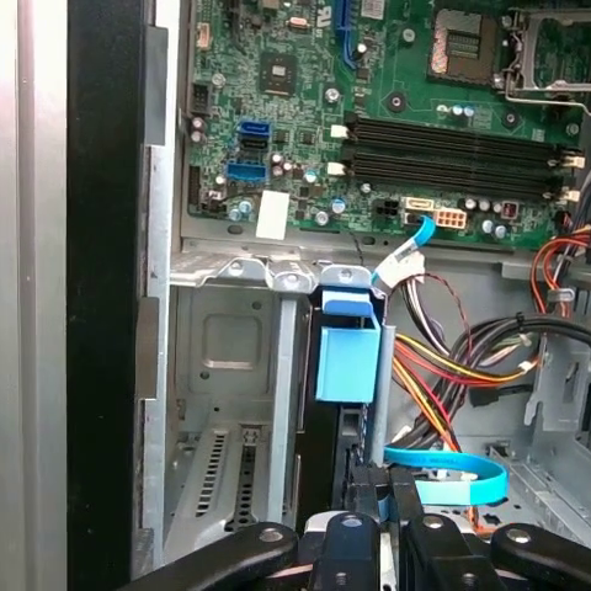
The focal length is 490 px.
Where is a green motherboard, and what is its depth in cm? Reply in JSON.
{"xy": [287, 70], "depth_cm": 28.0}
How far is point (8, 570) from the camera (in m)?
0.322
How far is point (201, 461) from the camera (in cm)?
26.8
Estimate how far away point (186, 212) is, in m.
0.289
